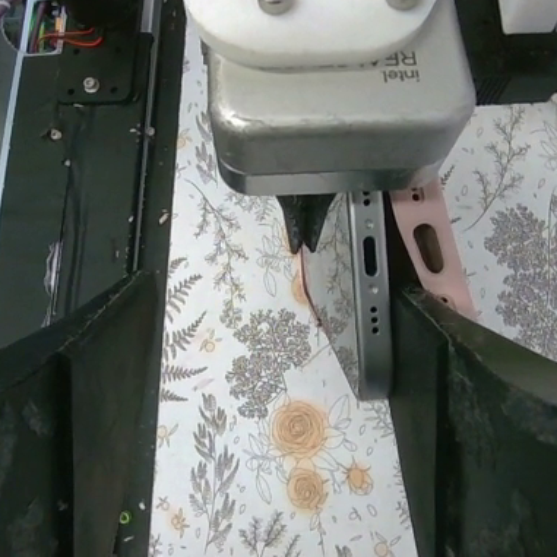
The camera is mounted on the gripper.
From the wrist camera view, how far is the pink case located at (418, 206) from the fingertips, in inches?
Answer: 1.9 inches, roughly.
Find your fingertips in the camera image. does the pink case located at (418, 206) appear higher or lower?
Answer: The pink case located at (418, 206) is higher in the camera image.
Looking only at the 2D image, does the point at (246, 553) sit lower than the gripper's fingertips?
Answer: Yes.
